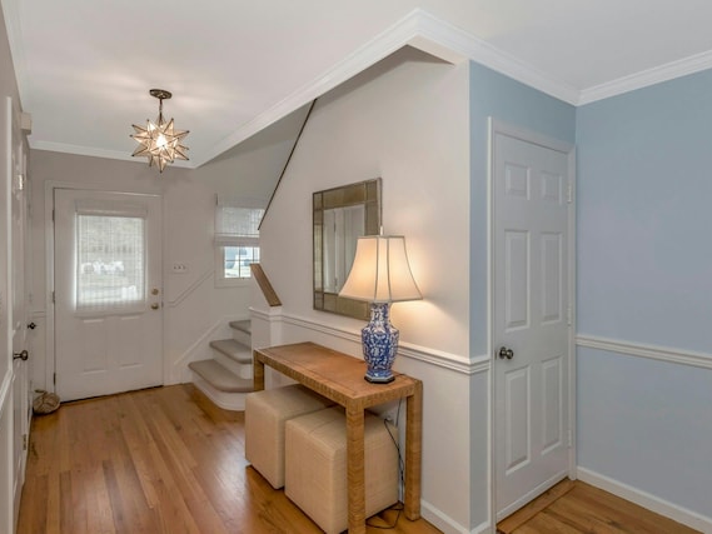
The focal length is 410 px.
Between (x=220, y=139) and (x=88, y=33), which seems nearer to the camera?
(x=88, y=33)

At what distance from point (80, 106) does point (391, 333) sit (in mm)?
2574

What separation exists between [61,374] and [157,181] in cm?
201

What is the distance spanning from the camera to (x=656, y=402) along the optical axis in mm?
2194

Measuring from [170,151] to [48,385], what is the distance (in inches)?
105

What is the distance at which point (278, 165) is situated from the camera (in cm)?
489

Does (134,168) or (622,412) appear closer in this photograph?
(622,412)

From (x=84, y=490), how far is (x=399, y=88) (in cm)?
291

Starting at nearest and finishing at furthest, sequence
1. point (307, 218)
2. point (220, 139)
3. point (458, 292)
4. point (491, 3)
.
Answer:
point (491, 3)
point (458, 292)
point (307, 218)
point (220, 139)

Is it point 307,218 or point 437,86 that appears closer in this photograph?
point 437,86

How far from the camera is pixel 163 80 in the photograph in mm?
2368

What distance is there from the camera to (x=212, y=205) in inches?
176

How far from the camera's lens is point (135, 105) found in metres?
2.77

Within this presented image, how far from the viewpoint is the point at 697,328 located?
204cm

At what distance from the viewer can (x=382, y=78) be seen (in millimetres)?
2362

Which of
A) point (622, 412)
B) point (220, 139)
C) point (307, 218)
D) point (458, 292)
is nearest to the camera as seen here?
point (458, 292)

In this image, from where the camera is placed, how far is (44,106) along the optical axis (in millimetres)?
2782

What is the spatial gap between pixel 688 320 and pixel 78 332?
15.1 ft

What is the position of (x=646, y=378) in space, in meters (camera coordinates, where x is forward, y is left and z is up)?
(2.23, -1.55, -0.60)

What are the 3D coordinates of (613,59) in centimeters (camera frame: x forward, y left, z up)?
(204, -127, 102)

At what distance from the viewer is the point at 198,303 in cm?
442

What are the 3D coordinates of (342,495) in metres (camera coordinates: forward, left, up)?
(2.00, 0.07, -1.10)

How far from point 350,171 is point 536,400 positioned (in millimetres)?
1706
